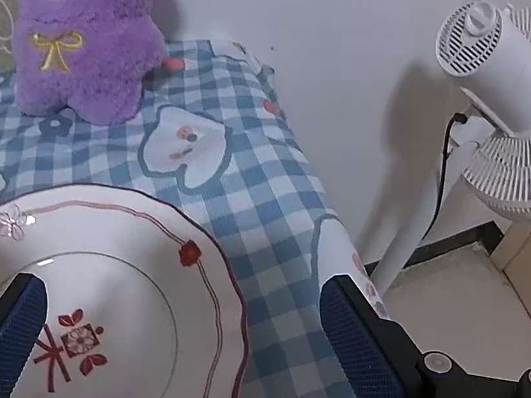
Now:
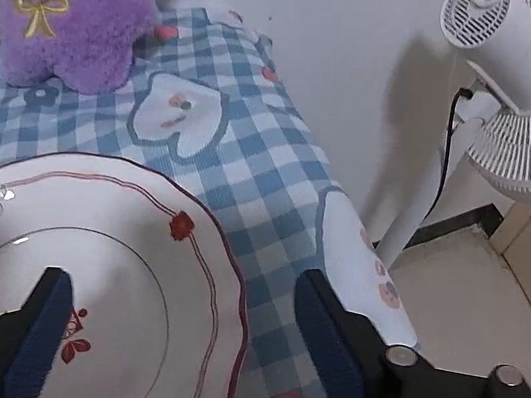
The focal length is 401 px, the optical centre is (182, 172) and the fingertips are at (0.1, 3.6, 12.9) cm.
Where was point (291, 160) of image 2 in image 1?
[289, 190]
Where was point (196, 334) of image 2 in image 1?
[203, 349]
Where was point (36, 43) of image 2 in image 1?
[51, 77]
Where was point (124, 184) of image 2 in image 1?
[137, 214]
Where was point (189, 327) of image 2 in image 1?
[197, 344]
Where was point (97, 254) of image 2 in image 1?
[111, 277]
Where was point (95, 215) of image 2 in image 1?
[110, 242]
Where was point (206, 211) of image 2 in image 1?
[210, 239]
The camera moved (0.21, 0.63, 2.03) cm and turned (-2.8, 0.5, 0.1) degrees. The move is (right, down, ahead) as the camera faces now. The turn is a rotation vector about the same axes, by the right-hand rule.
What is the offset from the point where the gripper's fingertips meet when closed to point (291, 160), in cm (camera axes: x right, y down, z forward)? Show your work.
In image 1: (289, 190)
Lens distortion: too large to triangulate
Depth by eye ≈ 22.7 cm
Right of the camera ≈ 6.4 cm
Down from the camera ≈ -0.8 cm
From the fingertips = (right, down, depth) - fingertips = (6.4, -0.8, 22.7) - (0.1, 3.6, 12.9) = (6.3, -4.4, 9.8) cm
Is that point where the fingertips would close? no
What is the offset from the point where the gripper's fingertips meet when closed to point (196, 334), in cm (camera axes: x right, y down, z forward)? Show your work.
In image 1: (203, 349)
Lens distortion: too large to triangulate
Depth by eye ≈ 14.8 cm
Right of the camera ≈ 0.6 cm
Down from the camera ≈ 6.3 cm
From the fingertips = (right, down, depth) - fingertips = (0.6, 6.3, 14.8) - (0.1, 3.6, 12.9) = (0.5, 2.7, 1.9) cm
Is that point where the fingertips would close? no
